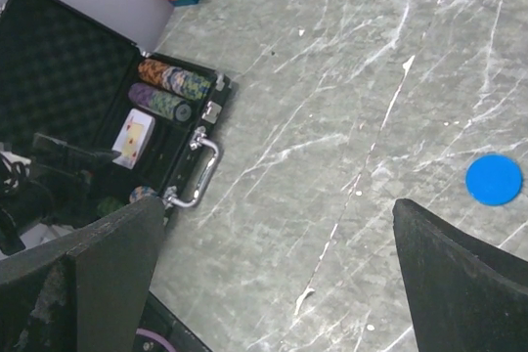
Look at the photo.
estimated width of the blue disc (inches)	1.9
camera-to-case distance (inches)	26.7
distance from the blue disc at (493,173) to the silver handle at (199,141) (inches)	15.2
